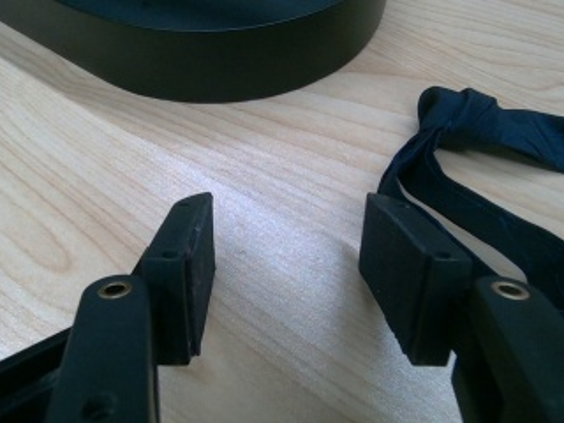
1. Q: distance between the surface at (281, 138) and the surface at (268, 358) (inches)? Format: JSON
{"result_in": 2.9}
2. Range to the surface at (358, 80) (inches)? Format: JSON
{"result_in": 5.9}
3. Which is farther from the spot the photo was taken from, the surface at (353, 282) or the surface at (489, 60)? Format: JSON
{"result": "surface at (489, 60)"}
4. Say how much deeper the surface at (281, 138) sits than the surface at (450, 244). Measure in inches. Format: JSON
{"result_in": 2.4}
5. Guess how far the surface at (18, 296) is from the lens. Measure in inches. Format: JSON
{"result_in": 4.0}
6. Can you tell how far the surface at (268, 358) is from the camera (inches)? Format: JSON
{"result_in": 3.9}
7. Estimate how far the surface at (18, 296) lies from the surface at (353, 282) in the physical scene. Measure in inches. Format: JSON
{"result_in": 3.7}
